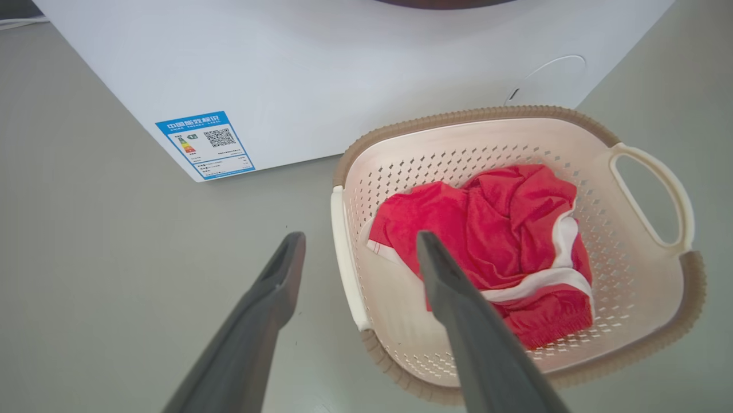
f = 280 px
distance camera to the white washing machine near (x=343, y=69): 0.258m
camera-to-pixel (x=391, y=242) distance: 0.343m
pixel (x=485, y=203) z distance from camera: 0.312m
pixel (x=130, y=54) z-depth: 0.200m
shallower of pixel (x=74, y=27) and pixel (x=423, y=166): Pixel (x=74, y=27)
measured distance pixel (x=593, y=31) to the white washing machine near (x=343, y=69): 0.269m
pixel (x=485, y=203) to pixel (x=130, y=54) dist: 0.350m
